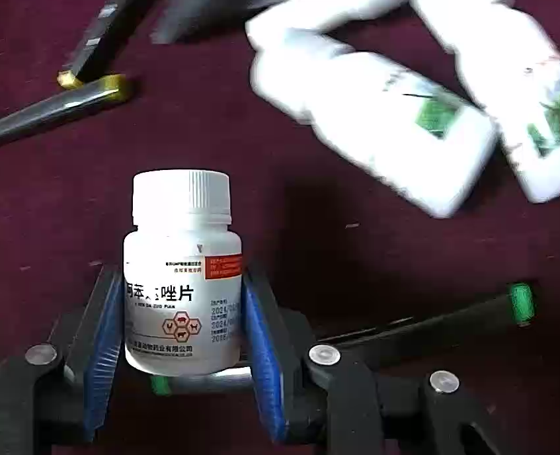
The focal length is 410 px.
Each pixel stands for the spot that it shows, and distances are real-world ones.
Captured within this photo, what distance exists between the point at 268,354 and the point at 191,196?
47 millimetres

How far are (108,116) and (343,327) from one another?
14.4 cm

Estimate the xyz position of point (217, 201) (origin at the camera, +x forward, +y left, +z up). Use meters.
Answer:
(0.112, 0.017, 0.007)

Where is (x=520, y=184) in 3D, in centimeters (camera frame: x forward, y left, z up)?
(12.2, -8.3, 1.1)

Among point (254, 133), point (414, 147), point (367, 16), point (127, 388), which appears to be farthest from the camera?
point (127, 388)

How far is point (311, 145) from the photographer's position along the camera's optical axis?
0.147 meters

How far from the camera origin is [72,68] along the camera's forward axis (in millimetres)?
174

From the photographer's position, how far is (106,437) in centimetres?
18.1

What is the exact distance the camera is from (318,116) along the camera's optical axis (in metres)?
0.119

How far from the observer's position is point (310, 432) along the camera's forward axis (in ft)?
0.240

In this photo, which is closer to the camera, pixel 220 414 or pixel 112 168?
pixel 220 414

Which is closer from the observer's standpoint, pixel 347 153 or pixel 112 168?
pixel 347 153

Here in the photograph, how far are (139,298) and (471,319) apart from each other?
102mm

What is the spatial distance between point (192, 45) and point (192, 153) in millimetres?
49

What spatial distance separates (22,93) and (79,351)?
0.210 m

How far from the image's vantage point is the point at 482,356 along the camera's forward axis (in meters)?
0.125

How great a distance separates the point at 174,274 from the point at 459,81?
0.372 ft

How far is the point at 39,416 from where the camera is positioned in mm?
60

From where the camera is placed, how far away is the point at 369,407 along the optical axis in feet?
0.234

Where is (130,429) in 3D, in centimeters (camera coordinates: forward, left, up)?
(17.6, 6.8, -10.3)

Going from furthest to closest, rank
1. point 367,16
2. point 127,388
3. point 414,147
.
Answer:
point 127,388 > point 367,16 > point 414,147

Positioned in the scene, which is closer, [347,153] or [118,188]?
[347,153]

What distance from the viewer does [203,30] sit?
162 millimetres
